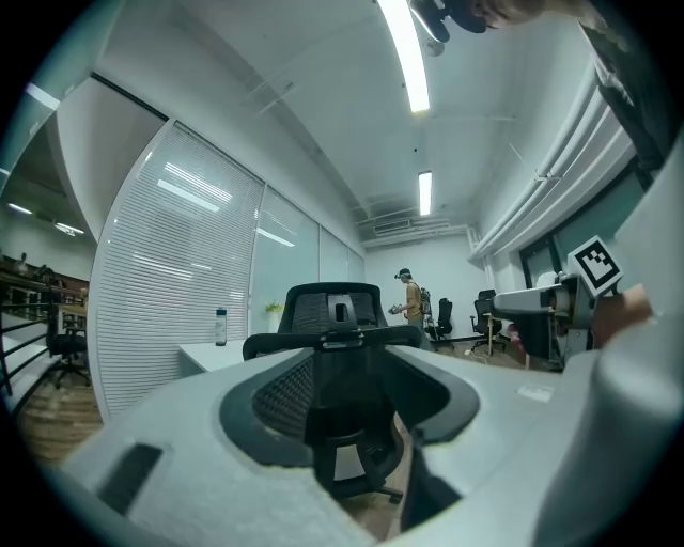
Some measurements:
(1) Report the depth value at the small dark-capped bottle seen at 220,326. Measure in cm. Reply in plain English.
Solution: In this image, the depth of the small dark-capped bottle seen at 220,326 is roughly 88.5cm.
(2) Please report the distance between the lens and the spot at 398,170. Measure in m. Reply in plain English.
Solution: The distance from the camera to the spot at 398,170 is 2.491m.
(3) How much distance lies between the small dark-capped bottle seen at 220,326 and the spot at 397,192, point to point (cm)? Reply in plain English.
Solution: distance from the small dark-capped bottle seen at 220,326 to the spot at 397,192 is roughly 352.7cm
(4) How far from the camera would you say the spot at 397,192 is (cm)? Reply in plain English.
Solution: From the lens, the spot at 397,192 is about 307.3cm away.
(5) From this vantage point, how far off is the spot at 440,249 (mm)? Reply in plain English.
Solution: The spot at 440,249 is at a depth of 3600mm.
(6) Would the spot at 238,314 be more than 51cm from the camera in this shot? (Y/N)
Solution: Y
